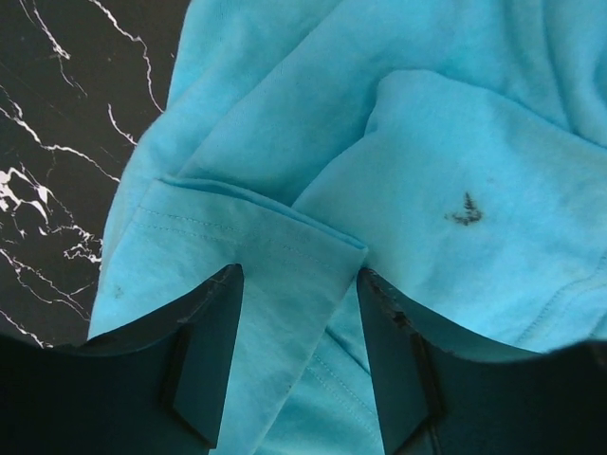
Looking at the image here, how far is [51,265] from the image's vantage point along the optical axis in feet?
0.74

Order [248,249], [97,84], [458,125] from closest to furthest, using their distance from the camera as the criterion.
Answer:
1. [458,125]
2. [248,249]
3. [97,84]

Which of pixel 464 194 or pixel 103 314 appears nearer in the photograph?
pixel 464 194

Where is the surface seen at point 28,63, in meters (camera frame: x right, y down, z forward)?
(-0.144, -0.088, 0.190)

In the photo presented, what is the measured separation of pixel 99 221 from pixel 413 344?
0.19 meters

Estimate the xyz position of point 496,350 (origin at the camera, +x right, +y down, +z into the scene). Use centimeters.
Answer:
(3.9, 2.4, 7.4)

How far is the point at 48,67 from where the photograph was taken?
18.8cm

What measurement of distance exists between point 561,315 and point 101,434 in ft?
0.51

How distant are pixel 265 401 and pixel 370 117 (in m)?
0.12

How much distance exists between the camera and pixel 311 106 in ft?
0.44

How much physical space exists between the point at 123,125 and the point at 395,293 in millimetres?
156

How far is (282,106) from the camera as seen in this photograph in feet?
0.44

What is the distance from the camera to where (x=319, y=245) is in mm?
139

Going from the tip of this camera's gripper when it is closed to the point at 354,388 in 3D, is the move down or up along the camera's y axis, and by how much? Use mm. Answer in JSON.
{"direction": "down", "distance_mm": 52}

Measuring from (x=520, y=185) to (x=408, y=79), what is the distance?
0.05 metres

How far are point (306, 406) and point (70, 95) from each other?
194 millimetres

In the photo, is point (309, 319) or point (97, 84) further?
point (97, 84)

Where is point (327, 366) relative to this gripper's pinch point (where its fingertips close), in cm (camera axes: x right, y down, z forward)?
(1.2, 4.1, 1.5)

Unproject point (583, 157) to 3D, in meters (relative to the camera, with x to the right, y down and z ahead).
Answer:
(0.090, -0.024, 0.118)

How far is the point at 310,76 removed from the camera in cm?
13.0

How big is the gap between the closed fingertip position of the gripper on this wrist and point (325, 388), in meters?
0.05

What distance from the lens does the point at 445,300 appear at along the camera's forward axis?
5.65 inches

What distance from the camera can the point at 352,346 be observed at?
0.17m

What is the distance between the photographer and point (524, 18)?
11.7 cm

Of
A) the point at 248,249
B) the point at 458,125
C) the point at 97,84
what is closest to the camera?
the point at 458,125

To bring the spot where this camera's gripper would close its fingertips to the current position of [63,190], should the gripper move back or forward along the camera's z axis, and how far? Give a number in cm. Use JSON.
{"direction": "forward", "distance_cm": 5.7}

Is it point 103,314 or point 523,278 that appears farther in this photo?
point 103,314
